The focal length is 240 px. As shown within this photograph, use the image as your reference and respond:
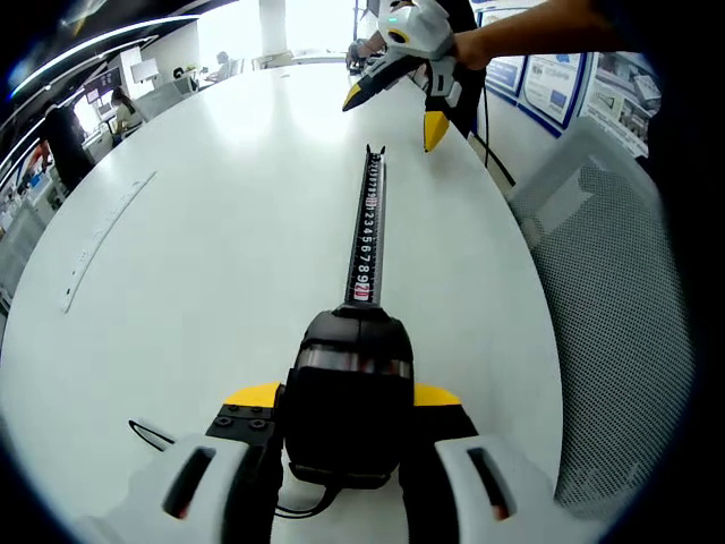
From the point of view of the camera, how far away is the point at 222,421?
0.065m

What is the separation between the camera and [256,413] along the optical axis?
0.073 metres

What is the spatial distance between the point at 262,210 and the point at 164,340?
157 mm

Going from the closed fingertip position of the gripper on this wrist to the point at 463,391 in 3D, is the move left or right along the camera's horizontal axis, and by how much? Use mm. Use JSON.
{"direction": "right", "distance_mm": 74}

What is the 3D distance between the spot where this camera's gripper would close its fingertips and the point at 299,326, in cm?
6.5

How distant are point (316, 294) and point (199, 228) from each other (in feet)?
0.498

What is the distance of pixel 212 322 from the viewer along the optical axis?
157 millimetres

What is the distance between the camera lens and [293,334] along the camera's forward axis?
0.157 m

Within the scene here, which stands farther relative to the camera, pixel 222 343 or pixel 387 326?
pixel 222 343

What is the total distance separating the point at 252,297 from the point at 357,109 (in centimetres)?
47.1

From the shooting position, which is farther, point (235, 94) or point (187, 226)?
point (235, 94)

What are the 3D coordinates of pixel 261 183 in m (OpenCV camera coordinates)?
(-0.108, -0.111, 0.255)

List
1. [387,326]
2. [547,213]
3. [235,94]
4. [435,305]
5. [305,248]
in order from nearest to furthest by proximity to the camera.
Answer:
[387,326], [435,305], [305,248], [547,213], [235,94]

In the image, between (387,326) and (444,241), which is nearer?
(387,326)

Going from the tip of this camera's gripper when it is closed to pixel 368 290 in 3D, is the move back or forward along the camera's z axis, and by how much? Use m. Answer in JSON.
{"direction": "forward", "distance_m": 0.053}

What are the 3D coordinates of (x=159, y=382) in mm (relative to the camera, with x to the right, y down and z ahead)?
(-148, 81, 124)

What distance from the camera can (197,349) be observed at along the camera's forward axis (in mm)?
144

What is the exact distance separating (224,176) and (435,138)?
26.4 centimetres

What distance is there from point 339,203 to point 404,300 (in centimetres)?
12.2

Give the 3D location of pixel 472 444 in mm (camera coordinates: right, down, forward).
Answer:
(36, 50, 51)

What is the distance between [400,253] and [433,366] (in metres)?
0.098

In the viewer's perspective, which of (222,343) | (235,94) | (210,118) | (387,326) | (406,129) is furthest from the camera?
(235,94)

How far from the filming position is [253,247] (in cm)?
19.9

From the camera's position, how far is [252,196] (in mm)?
239

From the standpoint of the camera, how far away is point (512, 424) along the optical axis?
0.121 meters

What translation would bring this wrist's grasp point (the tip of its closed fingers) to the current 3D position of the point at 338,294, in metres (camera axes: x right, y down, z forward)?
(-0.014, -0.045, 0.062)

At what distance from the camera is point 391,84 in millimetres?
261
